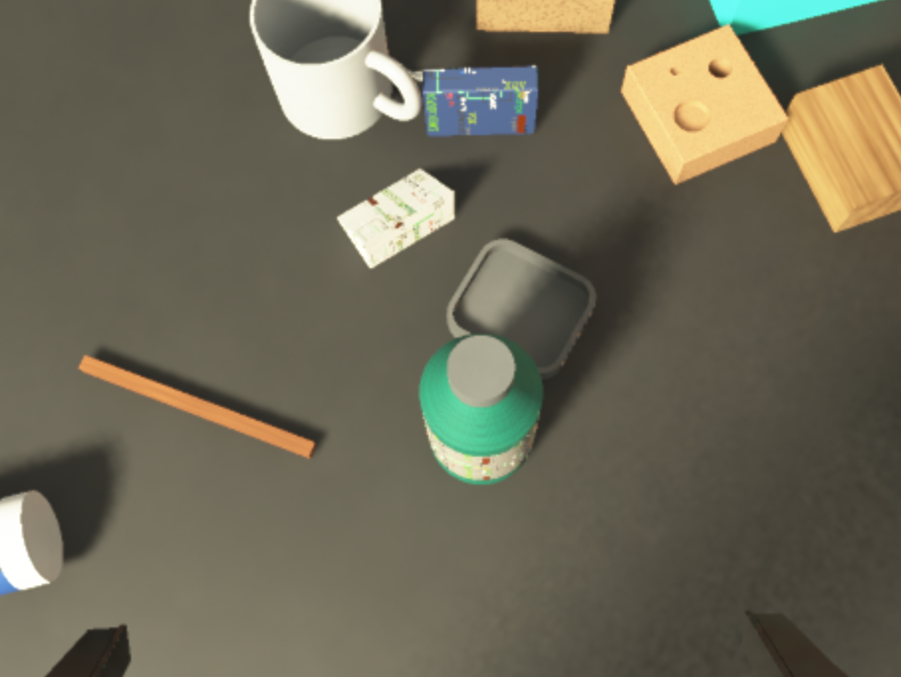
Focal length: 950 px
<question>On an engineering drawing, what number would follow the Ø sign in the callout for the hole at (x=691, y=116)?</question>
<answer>around 2.2 centimetres</answer>
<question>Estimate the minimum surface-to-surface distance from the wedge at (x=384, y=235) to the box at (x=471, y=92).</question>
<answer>around 2.3 centimetres</answer>
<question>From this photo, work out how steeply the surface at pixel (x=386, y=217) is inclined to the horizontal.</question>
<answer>around 40 deg</answer>
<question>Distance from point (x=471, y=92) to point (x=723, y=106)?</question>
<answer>around 15.1 centimetres</answer>
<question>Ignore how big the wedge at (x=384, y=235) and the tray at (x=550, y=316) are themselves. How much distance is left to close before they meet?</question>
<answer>around 3.1 centimetres</answer>
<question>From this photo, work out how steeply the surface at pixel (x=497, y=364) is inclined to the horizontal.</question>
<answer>around 0 deg</answer>
